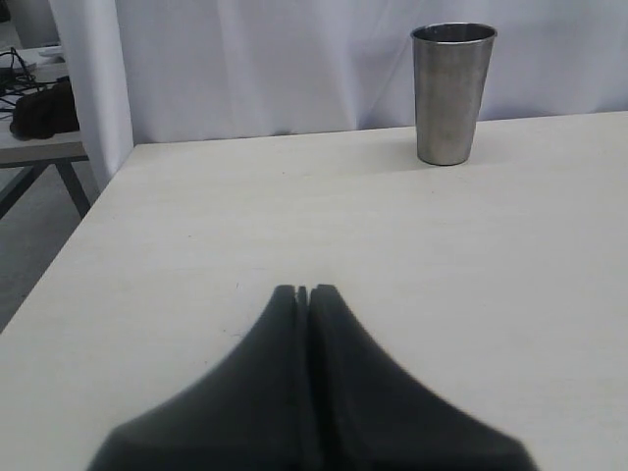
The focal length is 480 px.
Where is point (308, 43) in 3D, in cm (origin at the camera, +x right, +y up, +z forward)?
(-0.4, 21.6, 61.8)

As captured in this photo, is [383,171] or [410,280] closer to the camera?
[410,280]

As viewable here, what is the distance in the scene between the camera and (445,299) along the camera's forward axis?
38.0cm

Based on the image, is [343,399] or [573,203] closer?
[343,399]

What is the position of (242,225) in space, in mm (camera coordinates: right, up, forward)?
(-71, -12, 494)

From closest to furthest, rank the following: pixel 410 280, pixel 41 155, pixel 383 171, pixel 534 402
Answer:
pixel 534 402, pixel 410 280, pixel 383 171, pixel 41 155

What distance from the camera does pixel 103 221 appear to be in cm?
52.3

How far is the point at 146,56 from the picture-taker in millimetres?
622

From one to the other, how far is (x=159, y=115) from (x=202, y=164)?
0.355ft

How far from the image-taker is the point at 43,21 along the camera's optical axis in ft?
4.744

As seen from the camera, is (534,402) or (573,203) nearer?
(534,402)

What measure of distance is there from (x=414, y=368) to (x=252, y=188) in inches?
11.79

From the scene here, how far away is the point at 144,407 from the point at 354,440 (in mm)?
306

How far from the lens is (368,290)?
39.6 cm

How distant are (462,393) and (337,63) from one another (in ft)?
1.487

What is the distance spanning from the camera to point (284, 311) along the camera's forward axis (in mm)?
99

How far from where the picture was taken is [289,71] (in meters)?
0.635

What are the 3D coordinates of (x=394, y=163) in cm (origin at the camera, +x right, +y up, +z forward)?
(10.0, 6.1, 58.4)

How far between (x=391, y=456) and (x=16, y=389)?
37.3 cm

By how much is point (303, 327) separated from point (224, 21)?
1.885ft

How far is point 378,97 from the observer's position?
26.13 inches

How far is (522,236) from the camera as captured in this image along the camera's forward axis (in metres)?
0.442

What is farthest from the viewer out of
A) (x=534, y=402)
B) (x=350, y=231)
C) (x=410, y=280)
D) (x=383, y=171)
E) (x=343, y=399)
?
(x=383, y=171)
